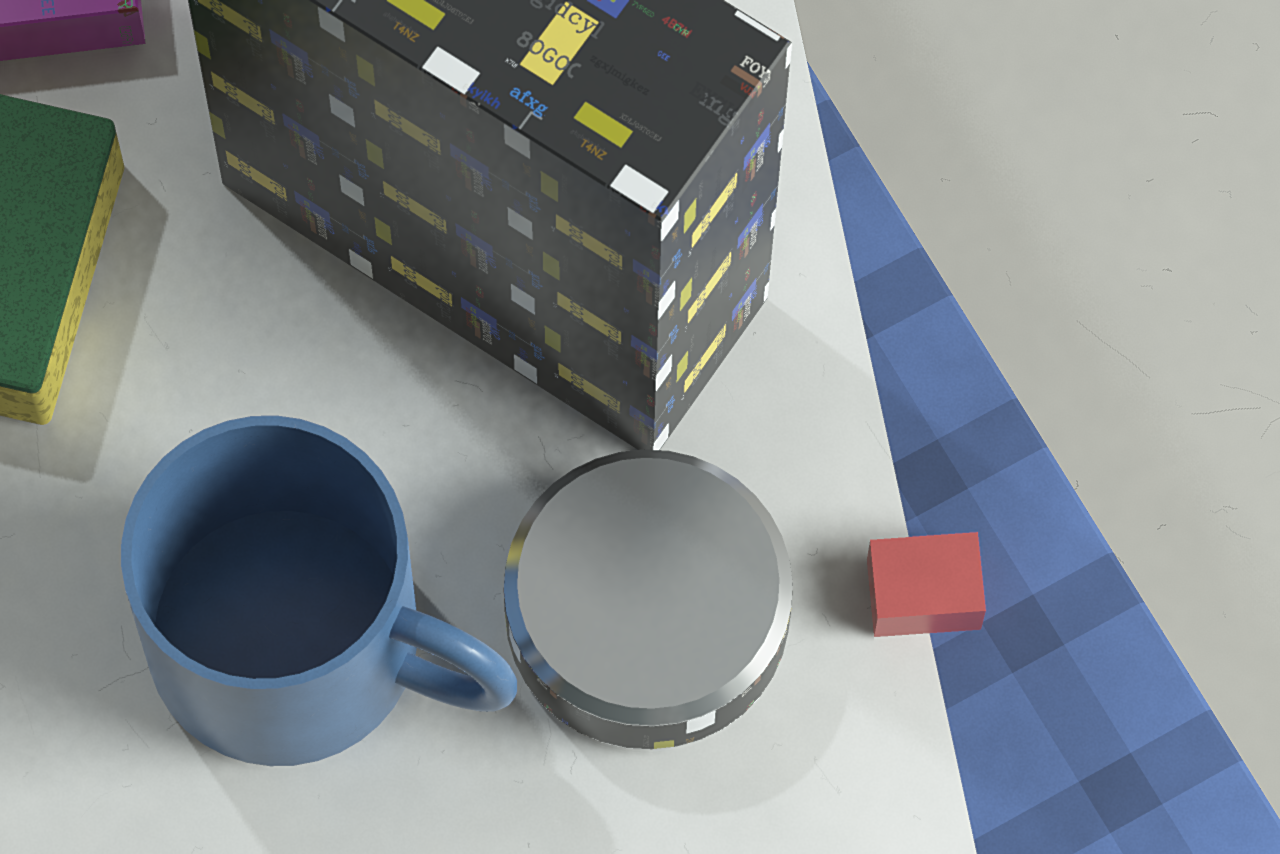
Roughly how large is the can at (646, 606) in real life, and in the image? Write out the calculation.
Actual size ≈ 8.8 cm
Edge pixels: (639, 748), (655, 450)
Size in the image = √((655 - 639)² + (748 - 450)²) = 298 px
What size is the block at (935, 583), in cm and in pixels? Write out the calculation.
Actual size ≈ 3.4 cm
Edge pixels: (869, 588), (982, 580)
Size in the image = √((982 - 869)² + (588 - 580)²) = 113 px
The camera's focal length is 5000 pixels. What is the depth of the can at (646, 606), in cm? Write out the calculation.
Depth = focal length · actual size / size in the image = 5000 · 8.8 / 298 = 147.7 cm
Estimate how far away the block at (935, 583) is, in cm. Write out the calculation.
Depth = focal length · actual size / size in the image = 5000 · 3.4 / 113 = 150.4 cm
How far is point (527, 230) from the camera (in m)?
1.40
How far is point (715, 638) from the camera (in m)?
1.46
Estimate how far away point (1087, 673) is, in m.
1.49
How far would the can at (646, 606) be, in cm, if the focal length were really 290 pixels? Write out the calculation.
Depth = focal length · actual size / size in the image = 290 · 8.8 / 298 = 8.6 cm
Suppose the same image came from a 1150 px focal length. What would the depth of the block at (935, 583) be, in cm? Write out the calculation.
Depth = focal length · actual size / size in the image = 1150 · 3.4 / 113 = 34.6 cm
